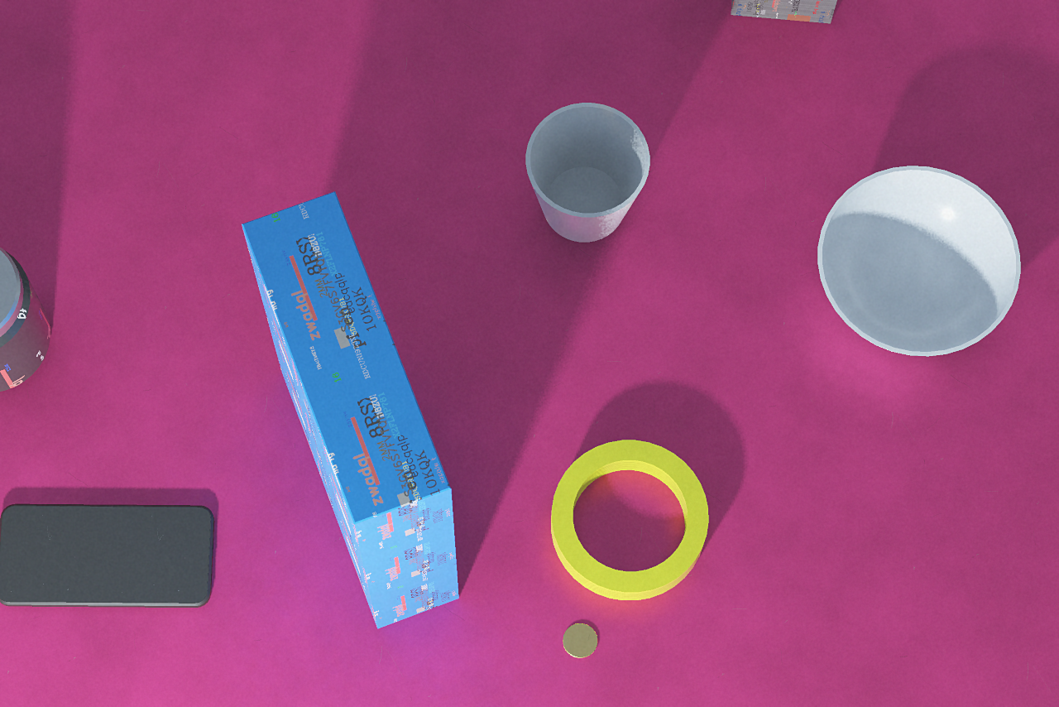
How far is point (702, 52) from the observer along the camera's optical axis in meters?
1.751

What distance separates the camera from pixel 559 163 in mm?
1703

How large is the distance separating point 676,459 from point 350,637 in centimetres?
24.5

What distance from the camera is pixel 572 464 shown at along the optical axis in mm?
1628

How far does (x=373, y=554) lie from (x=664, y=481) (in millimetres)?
283

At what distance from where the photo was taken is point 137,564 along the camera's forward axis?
1.620 m

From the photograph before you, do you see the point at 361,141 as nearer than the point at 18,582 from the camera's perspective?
No

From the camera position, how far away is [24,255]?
169.6 cm

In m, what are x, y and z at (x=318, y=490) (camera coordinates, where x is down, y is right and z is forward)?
(0.092, -0.141, 1.646)

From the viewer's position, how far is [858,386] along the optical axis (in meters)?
1.673

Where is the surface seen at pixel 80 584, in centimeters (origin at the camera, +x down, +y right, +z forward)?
(15.2, -29.6, 161.5)

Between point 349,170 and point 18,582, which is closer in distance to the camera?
point 18,582

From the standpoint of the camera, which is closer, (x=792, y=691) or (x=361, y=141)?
(x=792, y=691)

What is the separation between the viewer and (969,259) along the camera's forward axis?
169.4 cm

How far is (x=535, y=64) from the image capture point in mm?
1746

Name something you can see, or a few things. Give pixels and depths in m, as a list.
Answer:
- cup [587,169]: 1.717 m
- box [356,408]: 1.375 m

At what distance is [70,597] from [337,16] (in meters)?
0.457

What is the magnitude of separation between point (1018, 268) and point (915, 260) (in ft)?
0.251
